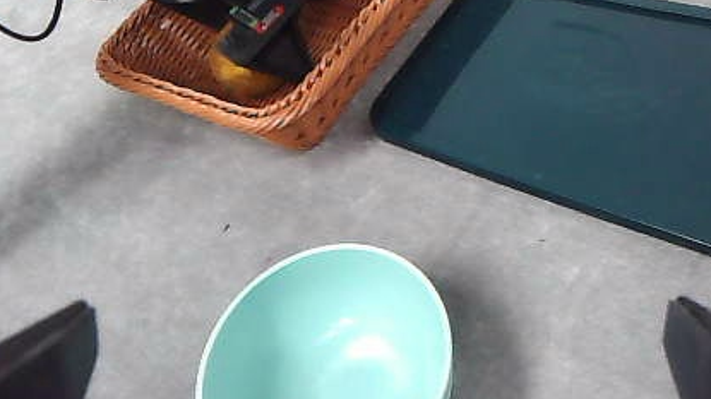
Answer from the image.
Query: Where's the bowl at (322,387) relative to the claw, left or right?
(A) right (B) left
Result: B
Query: I'd like to know the vertical offset, gripper frame, from my fingers' line to the bowl at (322,387).
(A) up by 183 millimetres (B) down by 183 millimetres
Result: B
Query: Work out how far the bowl at (322,387) is from the camera's viewpoint.
(A) 681 millimetres (B) 384 millimetres
Result: B
